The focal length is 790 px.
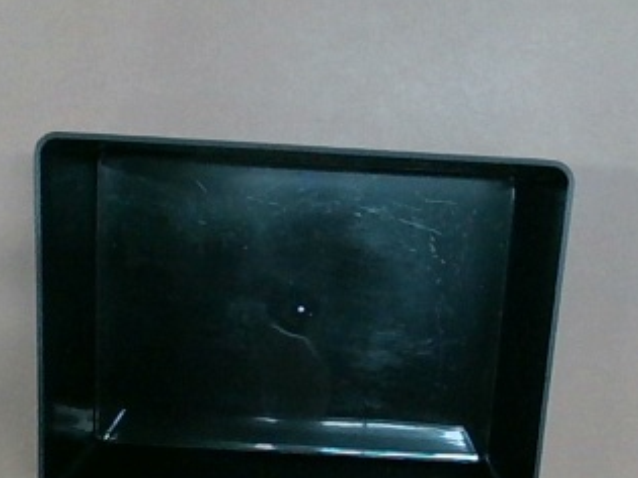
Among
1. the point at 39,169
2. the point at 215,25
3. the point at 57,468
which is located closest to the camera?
the point at 39,169

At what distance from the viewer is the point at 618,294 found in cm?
57.9

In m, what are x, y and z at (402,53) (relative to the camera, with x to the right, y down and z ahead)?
(0.058, -0.129, 0.564)

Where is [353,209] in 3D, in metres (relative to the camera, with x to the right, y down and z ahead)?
(0.025, -0.020, 0.573)

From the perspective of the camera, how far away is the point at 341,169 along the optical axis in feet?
1.865

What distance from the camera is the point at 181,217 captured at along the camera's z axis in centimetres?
57.5

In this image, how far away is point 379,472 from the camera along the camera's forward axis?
56.6 centimetres

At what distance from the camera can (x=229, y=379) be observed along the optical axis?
58.8 centimetres

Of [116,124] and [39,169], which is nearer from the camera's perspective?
[39,169]

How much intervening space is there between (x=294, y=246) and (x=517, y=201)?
0.535ft

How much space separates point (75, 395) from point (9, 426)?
0.295 ft

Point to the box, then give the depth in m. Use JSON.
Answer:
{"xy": [539, 343], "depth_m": 0.501}

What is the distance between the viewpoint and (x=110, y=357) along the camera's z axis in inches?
23.11

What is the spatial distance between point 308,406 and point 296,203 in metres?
0.154

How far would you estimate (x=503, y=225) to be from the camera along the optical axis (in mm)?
573

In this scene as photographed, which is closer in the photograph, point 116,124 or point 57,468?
point 57,468

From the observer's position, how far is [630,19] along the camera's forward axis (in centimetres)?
55.9

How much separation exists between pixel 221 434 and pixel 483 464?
0.201 meters
